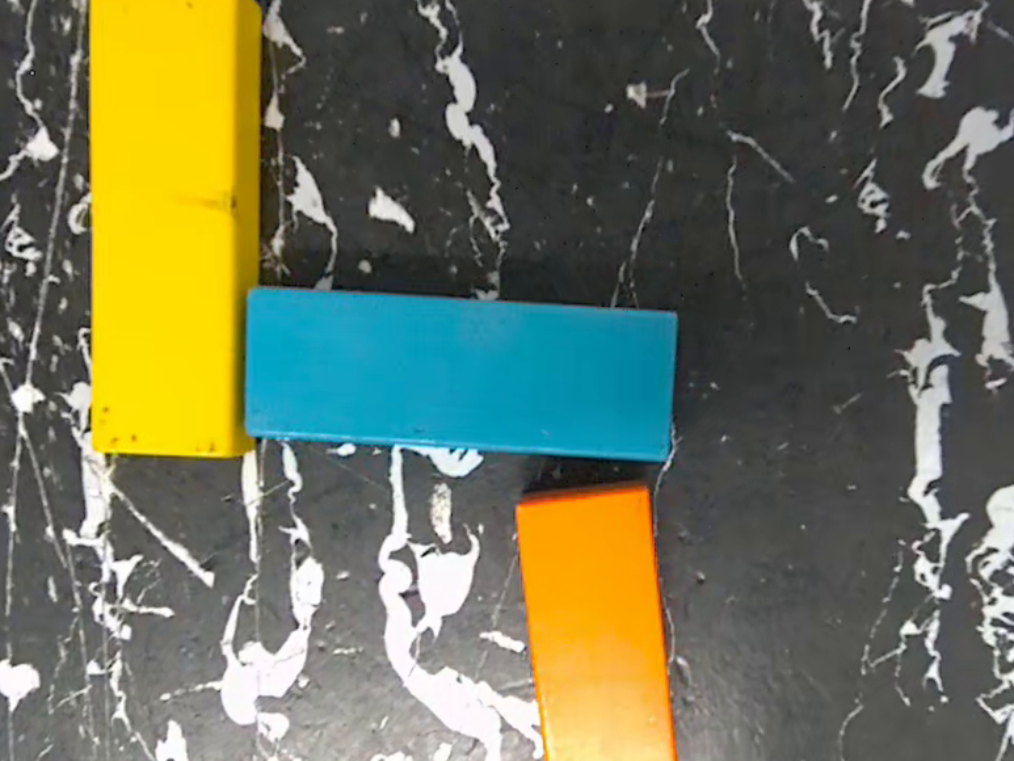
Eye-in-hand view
distance from the yellow neck bar @ (175, 214) to the teal body bar @ (463, 378), in cm? Roughly is fine. 7 centimetres
Depth reading at the orange bar @ (608, 706), in cm? Roughly is fine. 19 centimetres
how long is the teal body bar @ (463, 378)
Use cm. Roughly is fine. 9 centimetres
Please tell me the depth of the teal body bar @ (463, 378) as seen from the camera. Use cm. Roughly is fine. 19 centimetres
Find the distance between the yellow neck bar @ (175, 214) and the camera. Use cm. Roughly is fine. 18 centimetres
